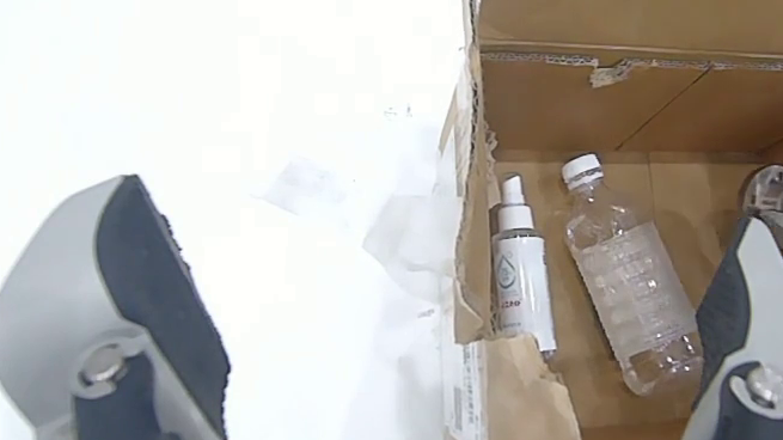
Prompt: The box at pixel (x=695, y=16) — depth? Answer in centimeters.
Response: It's roughly 31.9 cm from the lens.

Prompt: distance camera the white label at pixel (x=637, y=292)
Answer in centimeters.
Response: Maybe 41.4 cm.

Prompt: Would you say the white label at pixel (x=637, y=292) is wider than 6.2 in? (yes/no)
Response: No

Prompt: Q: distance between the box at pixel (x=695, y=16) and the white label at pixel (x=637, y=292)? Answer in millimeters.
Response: My estimate is 196 mm.

